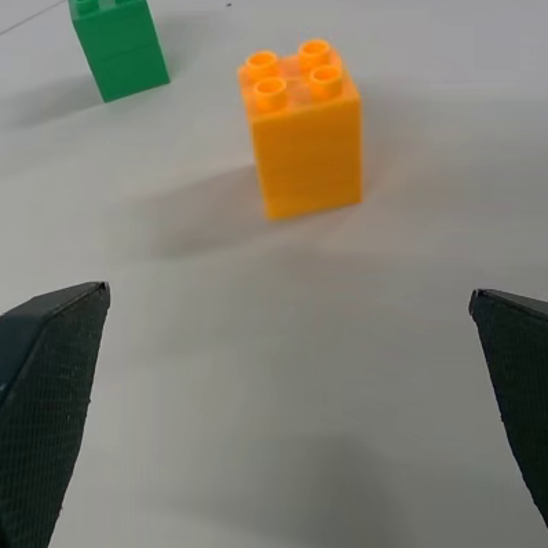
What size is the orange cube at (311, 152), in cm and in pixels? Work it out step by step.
Actual span ≈ 4.8 cm
Edge pixels: (292, 55), (323, 209)
Apparent span = √((323 - 292)² + (209 - 55)²) = 157 px
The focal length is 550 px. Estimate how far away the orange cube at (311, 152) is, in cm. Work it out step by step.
Distance = focal length · actual span / apparent span = 550 · 4.8 / 157 = 16.8 cm
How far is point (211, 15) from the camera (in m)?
0.291
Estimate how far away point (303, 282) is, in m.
0.152
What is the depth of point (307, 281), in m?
0.152
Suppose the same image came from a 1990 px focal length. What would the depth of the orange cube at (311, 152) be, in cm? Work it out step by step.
Distance = focal length · actual span / apparent span = 1990 · 4.8 / 157 = 60.8 cm
